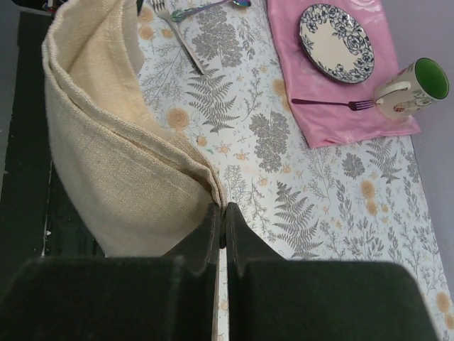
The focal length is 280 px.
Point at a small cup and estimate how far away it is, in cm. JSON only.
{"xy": [420, 85], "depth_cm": 57.4}
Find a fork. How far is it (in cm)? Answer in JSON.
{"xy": [166, 13], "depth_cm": 53.0}
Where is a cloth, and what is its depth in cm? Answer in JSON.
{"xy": [325, 124], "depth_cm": 58.6}
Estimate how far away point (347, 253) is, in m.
0.541
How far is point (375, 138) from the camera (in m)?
0.649
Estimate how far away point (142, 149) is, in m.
0.137
